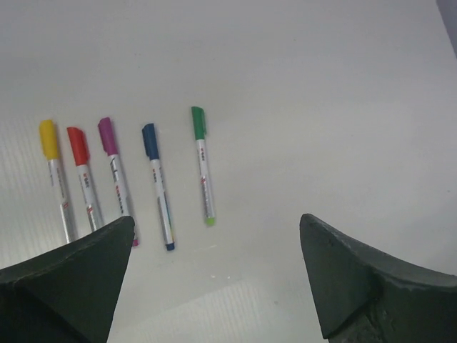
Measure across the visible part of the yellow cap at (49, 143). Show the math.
Physical span ≈ 4.1 cm
Endpoints: (45, 120), (52, 158)
Span in the image = √((52 − 45)² + (158 − 120)²) = 39 px
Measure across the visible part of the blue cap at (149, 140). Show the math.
Physical span ≈ 4.0 cm
Endpoints: (147, 124), (153, 159)
Span in the image = √((153 − 147)² + (159 − 124)²) = 36 px
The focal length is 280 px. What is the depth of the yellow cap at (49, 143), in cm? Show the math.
Distance from the camera = focal length × physical span ÷ span in the image = 280 × 4.1 ÷ 39 = 29.4 cm
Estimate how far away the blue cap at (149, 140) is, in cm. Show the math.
Distance from the camera = focal length × physical span ÷ span in the image = 280 × 4.0 ÷ 36 = 31.1 cm
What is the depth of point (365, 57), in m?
0.44
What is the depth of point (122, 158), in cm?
30.6
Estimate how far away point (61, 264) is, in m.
0.08
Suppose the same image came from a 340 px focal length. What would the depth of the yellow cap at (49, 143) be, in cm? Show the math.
Distance from the camera = focal length × physical span ÷ span in the image = 340 × 4.1 ÷ 39 = 35.7 cm
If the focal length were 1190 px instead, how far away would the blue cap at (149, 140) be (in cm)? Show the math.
Distance from the camera = focal length × physical span ÷ span in the image = 1190 × 4.0 ÷ 36 = 132.2 cm
